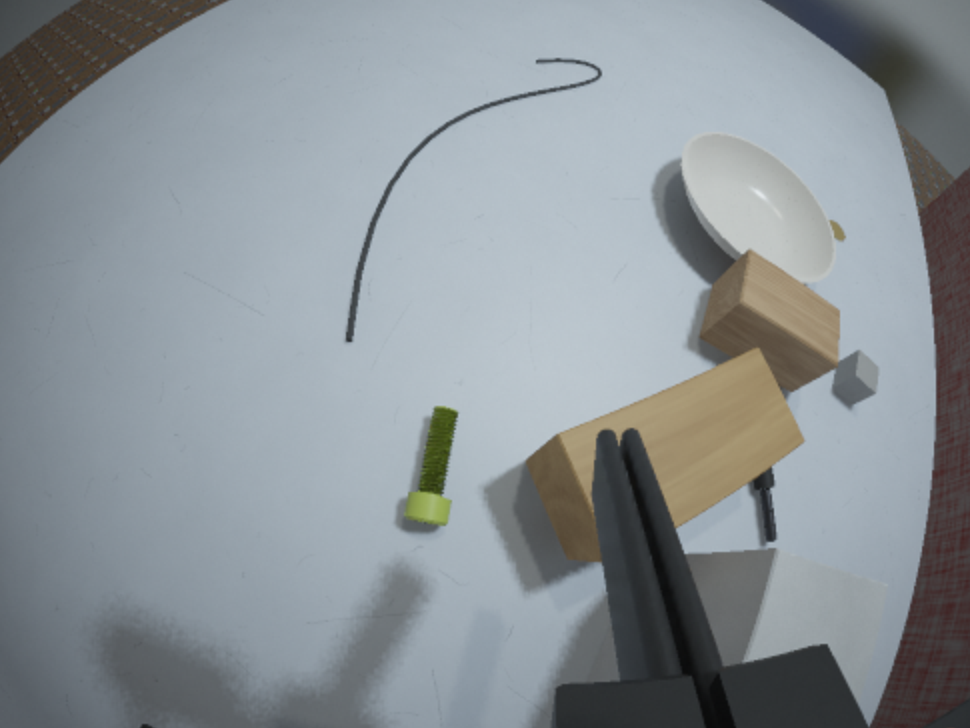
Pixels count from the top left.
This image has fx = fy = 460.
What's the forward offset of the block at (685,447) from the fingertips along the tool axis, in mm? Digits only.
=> 60
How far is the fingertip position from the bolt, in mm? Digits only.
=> 105
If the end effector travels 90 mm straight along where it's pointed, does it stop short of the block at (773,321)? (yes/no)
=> Yes.
